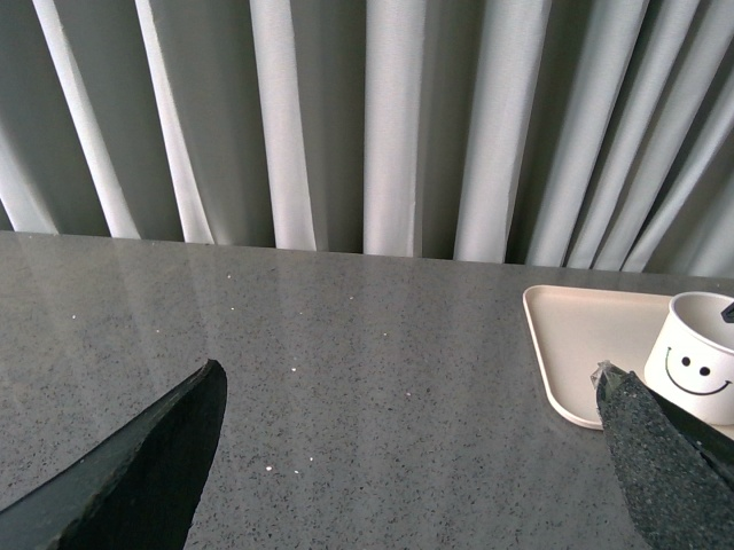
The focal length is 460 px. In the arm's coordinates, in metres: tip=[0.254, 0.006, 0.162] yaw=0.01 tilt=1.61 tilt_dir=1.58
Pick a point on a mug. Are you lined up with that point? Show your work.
Mug: at (689, 367)
Where the gripper would land if lowered vertically: below the picture
Offset right in the picture ≈ 0.272 m
Offset up in the picture ≈ 0.225 m
Picture right, in the arm's axes = (cos(yaw), sin(yaw)) = (cos(0.01), sin(0.01)) = (1.000, 0.010)
Picture up, in the arm's axes = (-sin(yaw), cos(yaw)) = (-0.010, 1.000)
Move = offset right × picture right + offset up × picture up = 0.272 × (1.000, 0.010) + 0.225 × (-0.010, 1.000) = (0.270, 0.228) m
New position = tip + move = (0.254, 0.006) + (0.270, 0.228) = (0.524, 0.234) m
Length of the move = √(0.270² + 0.228²) = 0.353 m
Lined up (within 0.02 m)? 0.353 ≥ 0.02, so no
